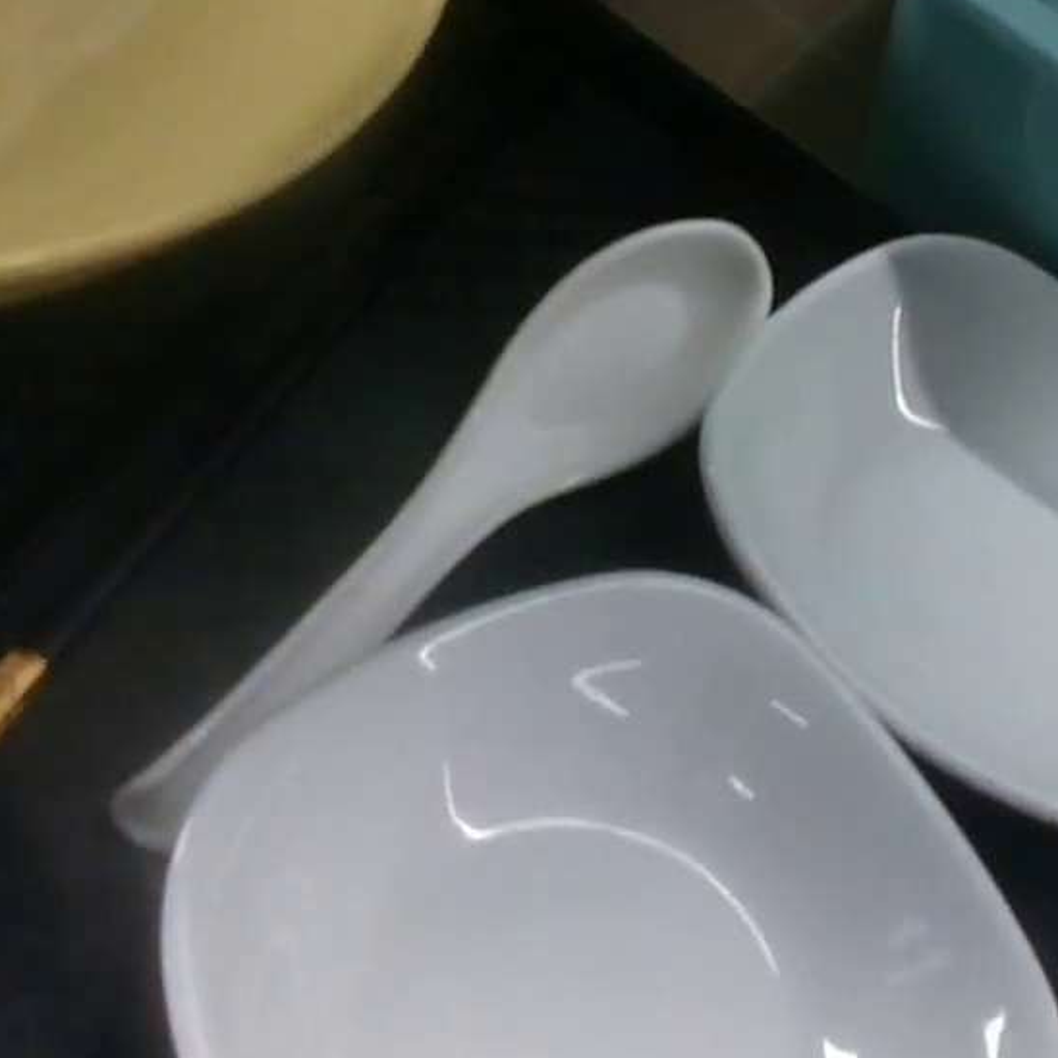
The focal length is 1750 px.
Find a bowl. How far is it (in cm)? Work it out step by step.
Location: (578, 844)
Edges: (190, 818), (946, 818)
Apparent span = 946 - 190 = 756 px
Real span ≈ 12.5 cm
Distance from the camera = focal length * real span / apparent span = 1750 * 12.5 / 756 = 28.9 cm
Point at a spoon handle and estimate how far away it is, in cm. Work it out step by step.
Location: (441, 526)
Edges: (133, 838), (474, 489)
Apparent span = sqrt((474 - 133)^2 + (838 - 489)^2) = 488 px
Real span ≈ 8.9 cm
Distance from the camera = focal length * real span / apparent span = 1750 * 8.9 / 488 = 31.9 cm
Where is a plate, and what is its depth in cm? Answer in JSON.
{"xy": [1024, 529], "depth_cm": 38.4}
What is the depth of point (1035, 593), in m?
0.373
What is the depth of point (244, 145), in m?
0.291
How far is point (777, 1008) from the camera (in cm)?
29.8
